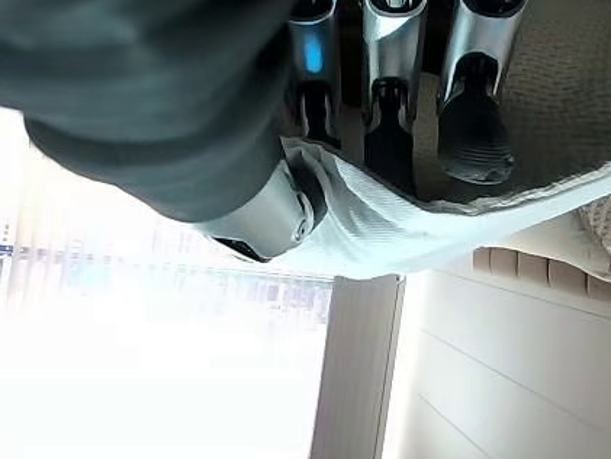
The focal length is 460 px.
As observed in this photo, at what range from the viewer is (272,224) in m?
0.122

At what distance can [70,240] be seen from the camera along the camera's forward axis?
167.1 centimetres

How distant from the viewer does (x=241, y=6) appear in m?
0.071

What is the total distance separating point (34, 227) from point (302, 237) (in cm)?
175.8

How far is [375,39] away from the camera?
4.91 inches

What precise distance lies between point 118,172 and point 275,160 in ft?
0.122

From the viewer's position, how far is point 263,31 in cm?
7.7

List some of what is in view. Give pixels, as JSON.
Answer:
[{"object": "woven white cloth", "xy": [595, 90]}]

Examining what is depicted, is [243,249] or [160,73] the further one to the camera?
[243,249]

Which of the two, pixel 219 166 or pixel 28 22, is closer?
pixel 28 22

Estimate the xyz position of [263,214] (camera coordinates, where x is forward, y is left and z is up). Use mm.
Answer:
(118, 11, 4)

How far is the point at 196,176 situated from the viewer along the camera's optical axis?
0.299 ft

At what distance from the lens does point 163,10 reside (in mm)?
64

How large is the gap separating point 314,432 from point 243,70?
215.4 centimetres

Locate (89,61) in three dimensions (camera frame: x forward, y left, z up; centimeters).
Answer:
(6.6, 3.1, 2.4)

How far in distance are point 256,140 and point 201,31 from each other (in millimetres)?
30

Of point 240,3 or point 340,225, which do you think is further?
point 340,225

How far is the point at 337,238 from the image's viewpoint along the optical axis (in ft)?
0.435
